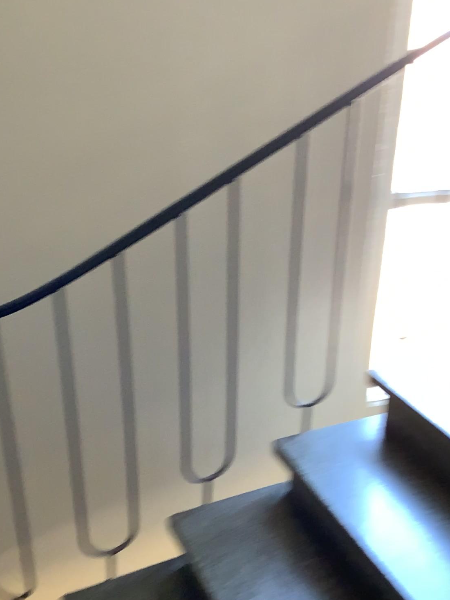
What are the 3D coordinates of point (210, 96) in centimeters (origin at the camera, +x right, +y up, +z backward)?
(-4, 56, -180)

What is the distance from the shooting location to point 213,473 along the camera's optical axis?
2296 mm

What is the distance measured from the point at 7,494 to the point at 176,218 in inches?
40.4

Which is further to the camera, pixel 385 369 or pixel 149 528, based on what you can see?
pixel 149 528

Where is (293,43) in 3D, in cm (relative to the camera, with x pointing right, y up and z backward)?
(19, 71, -181)

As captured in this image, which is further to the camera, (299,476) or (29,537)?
(29,537)

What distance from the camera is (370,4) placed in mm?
1842

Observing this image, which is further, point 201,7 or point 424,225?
point 424,225

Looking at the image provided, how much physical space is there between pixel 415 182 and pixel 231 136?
2.78ft

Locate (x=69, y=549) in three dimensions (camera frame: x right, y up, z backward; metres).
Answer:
(-0.53, -0.85, -2.21)

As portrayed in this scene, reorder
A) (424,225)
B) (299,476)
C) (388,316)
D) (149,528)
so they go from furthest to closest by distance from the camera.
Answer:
(149,528), (388,316), (424,225), (299,476)

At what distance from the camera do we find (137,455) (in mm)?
2160

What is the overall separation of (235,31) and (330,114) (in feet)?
1.13

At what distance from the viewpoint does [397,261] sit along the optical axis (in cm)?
198

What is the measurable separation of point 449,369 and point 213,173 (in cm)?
91

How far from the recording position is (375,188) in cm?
229

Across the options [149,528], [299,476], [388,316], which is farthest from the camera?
[149,528]

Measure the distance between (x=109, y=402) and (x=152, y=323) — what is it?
0.29 m

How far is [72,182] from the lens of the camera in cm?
176

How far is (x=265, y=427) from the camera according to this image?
2290mm

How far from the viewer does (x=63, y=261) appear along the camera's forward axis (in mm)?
1826

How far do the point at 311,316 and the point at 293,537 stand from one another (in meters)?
0.74

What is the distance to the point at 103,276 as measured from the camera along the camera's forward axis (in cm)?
189
